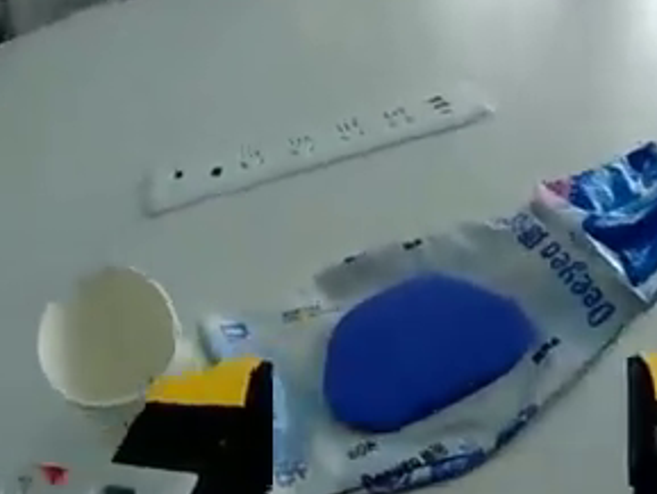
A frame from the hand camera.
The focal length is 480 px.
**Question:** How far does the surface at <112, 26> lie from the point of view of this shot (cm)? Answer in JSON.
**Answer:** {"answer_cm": 64.4}

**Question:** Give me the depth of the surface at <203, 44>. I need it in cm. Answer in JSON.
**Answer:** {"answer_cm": 54.1}

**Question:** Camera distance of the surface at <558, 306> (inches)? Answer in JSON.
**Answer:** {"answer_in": 9.3}

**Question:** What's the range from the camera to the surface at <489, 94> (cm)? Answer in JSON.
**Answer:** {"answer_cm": 39.7}

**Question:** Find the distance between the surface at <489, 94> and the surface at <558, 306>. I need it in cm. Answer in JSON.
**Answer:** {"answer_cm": 23.6}

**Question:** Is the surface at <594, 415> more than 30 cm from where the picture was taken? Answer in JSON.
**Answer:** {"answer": false}

